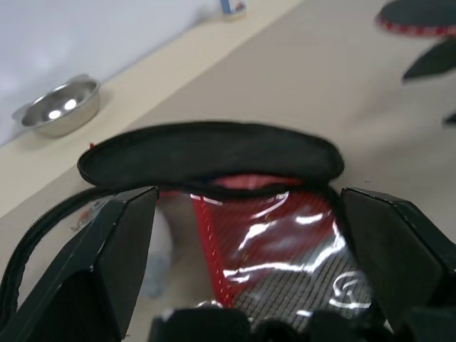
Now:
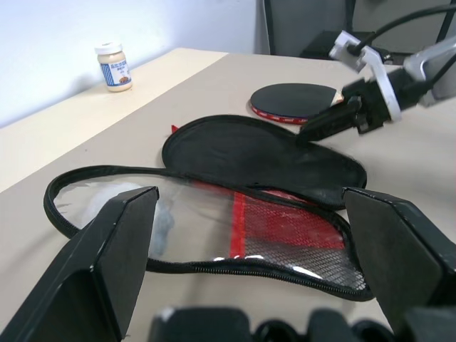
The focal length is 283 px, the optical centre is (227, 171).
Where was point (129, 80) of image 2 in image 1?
[244, 6]
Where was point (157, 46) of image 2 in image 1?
out of view
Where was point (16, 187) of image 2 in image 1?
[157, 107]
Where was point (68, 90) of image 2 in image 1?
[187, 22]
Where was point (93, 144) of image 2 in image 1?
[214, 70]
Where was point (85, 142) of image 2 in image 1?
[207, 69]
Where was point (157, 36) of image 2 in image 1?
out of view
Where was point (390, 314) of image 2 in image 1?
on the gripper
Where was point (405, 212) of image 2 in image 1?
on the gripper
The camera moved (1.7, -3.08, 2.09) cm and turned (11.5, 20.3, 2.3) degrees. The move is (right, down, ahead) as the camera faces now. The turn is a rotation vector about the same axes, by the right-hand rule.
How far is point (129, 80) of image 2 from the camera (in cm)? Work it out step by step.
Same point in image 1: (244, 6)
Lens distortion: small
Corrected for the turn = (244, 6) rotated by (-11.5, -20.3, -2.3) degrees = (139, 71)
Parallax in x = 139 − 129 = 10 px
Pixels from centre = 139 − 227 = -88 px
Depth = (focal length × move right − pixels from centre × move ahead) ÷ parallax = (283 × 1.7 − (-88) × 2.09) ÷ 10 = (481.1 − (-183.92)) ÷ 10 = 665.02 ÷ 10 = 66.5 cm
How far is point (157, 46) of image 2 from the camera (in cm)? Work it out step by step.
Same point in image 1: out of view, so can't triangulate
Depth ≈ 89.1 cm
